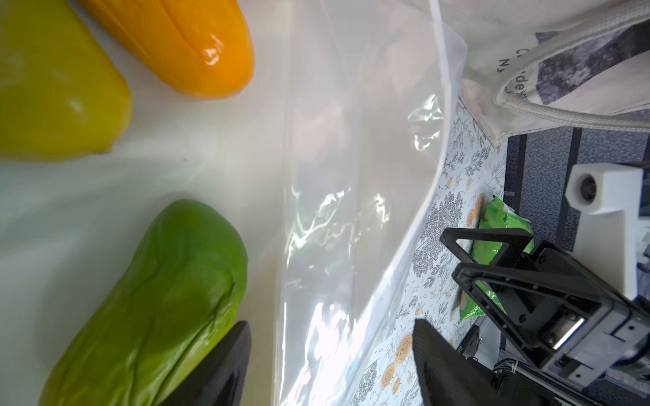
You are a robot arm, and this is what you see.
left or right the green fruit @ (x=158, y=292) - Left
